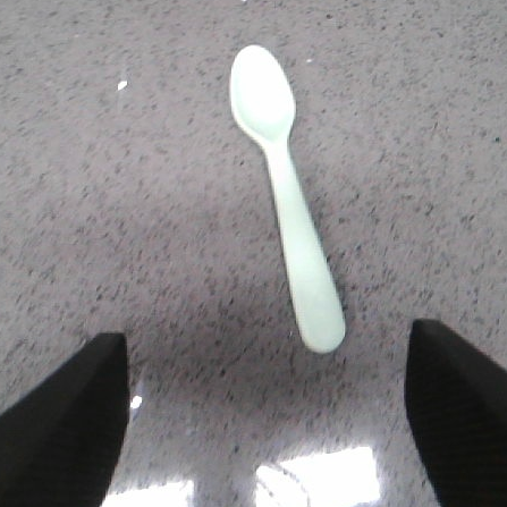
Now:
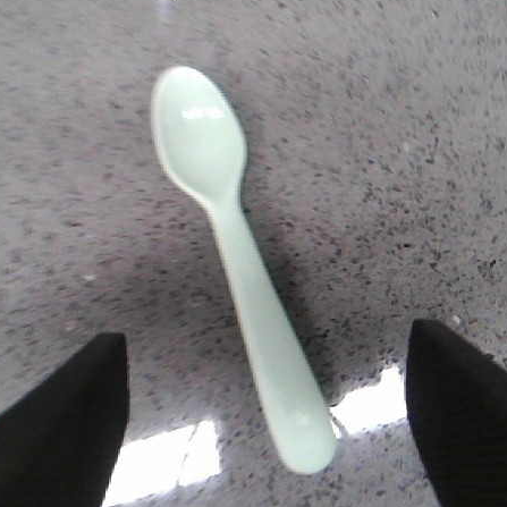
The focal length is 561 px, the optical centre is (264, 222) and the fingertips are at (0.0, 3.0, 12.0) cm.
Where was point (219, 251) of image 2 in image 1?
[270, 177]
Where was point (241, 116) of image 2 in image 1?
[293, 88]
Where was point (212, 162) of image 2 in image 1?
[270, 114]
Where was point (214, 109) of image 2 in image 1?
[275, 76]
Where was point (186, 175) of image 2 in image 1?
[250, 121]
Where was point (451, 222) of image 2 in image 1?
[443, 184]
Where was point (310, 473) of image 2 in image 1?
[323, 351]
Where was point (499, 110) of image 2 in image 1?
[483, 108]
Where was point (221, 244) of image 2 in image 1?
[272, 172]
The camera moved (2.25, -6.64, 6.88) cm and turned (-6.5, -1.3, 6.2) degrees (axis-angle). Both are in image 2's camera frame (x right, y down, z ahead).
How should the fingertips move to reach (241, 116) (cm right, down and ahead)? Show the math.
In image 1: (293, 88)
Lens distortion: small
With the camera's turn undone = (293, 88) rotated by (6.5, 1.3, -6.2) degrees = (288, 15)
Shift in y = 15 - 116 = -101 px
Pixels from centre = 15 - 222 = -207 px
Depth = (focal length * move down - pixels from centre * move ahead) / shift = (561 * (-6.64) - (-207) * 6.88) / (-101) = (-3725.04 - (-1424.16)) / (-101) = -2300.88 / (-101) = 22.8 cm
Right of the camera = (x - centre x) * depth / focal length = (241 - 264) * 22.8 / 561 = -0.9 cm
Down from the camera = (y - centre y) * depth / focal length = (116 - 222) * 22.8 / 561 = -4.3 cm
From the fingertips = (right, down, depth) - fingertips = (-0.9, -4.3, 22.8) - (0.0, 3.0, 12.0) = (-0.9, -7.3, 10.8) cm
Would closing now pinch that exact spot? no
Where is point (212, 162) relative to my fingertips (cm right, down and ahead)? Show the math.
In image 1: (270, 114)
Lens distortion: small
With the camera's turn undone = (270, 114) rotated by (6.5, 1.3, -6.2) degrees = (268, 46)
Shift in y = 46 - 162 = -116 px
Pixels from centre = 46 - 222 = -176 px
Depth = (focal length * move down - pixels from centre * move ahead) / shift = (561 * (-6.64) - (-176) * 6.88) / (-116) = (-3725.04 - (-1210.88)) / (-116) = -2514.16 / (-116) = 21.7 cm
Right of the camera = (x - centre x) * depth / focal length = (212 - 264) * 21.7 / 561 = -2.0 cm
Down from the camera = (y - centre y) * depth / focal length = (162 - 222) * 21.7 / 561 = -2.3 cm
From the fingertips = (right, down, depth) - fingertips = (-2.0, -2.3, 21.7) - (0.0, 3.0, 12.0) = (-2.0, -5.3, 9.7) cm
Would closing now pinch that exact spot? no
